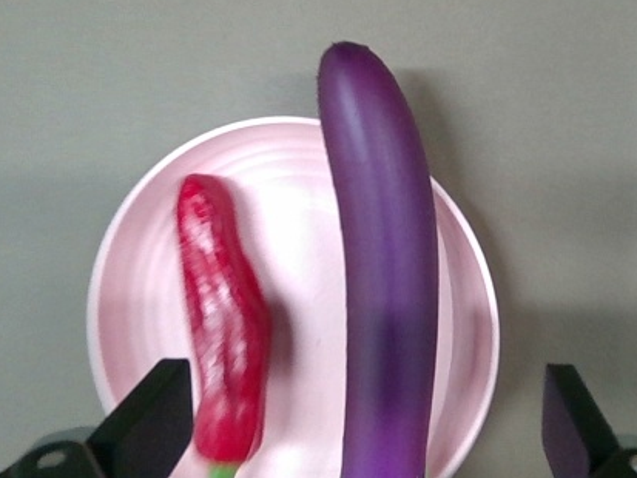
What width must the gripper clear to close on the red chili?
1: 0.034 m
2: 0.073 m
1
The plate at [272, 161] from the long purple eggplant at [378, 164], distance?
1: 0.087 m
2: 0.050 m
1
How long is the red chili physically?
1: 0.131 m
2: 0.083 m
1
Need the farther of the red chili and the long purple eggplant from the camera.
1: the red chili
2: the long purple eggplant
1
